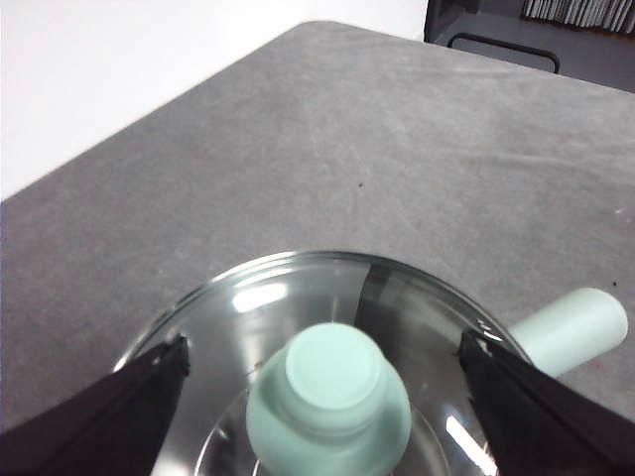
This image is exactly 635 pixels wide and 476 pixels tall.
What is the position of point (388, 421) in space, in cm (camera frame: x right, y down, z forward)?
(1.8, 5.3, 13.1)

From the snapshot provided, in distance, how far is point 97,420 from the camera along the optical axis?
0.271 ft

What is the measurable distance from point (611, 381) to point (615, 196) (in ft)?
0.726

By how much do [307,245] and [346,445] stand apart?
29.0cm

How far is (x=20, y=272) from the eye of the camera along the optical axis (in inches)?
14.99

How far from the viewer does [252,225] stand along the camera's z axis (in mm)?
427

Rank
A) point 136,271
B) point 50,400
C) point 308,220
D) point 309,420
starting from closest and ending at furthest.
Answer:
point 309,420 → point 50,400 → point 136,271 → point 308,220

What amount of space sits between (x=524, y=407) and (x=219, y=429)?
11.5 cm

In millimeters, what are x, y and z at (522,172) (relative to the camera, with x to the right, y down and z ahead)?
(214, -72, 490)

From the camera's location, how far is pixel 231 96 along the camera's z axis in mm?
592

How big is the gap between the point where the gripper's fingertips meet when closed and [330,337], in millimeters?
6

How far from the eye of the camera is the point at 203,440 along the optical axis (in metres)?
0.162

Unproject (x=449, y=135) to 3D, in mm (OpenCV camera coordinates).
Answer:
(149, -123, 540)

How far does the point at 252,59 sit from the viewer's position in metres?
0.672

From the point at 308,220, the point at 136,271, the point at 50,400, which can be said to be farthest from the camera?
the point at 308,220

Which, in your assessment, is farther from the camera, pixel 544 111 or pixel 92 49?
pixel 544 111

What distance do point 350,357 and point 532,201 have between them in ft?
1.292

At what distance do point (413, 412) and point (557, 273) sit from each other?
11.30 inches

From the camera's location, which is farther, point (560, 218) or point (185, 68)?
point (185, 68)

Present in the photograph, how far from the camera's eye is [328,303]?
19.4 centimetres

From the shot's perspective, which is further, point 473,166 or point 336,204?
point 473,166

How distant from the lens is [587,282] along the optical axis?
0.385 metres

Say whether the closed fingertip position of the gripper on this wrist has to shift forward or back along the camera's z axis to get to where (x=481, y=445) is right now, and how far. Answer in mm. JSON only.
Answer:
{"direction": "forward", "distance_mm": 26}

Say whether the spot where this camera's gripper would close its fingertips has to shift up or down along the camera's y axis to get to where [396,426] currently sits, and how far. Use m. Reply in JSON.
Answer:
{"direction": "down", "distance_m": 0.025}

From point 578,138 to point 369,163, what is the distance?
25.6 centimetres

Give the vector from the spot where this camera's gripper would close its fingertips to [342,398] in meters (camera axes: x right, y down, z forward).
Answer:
(0.004, 0.012, -0.005)

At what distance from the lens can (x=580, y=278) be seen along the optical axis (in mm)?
387
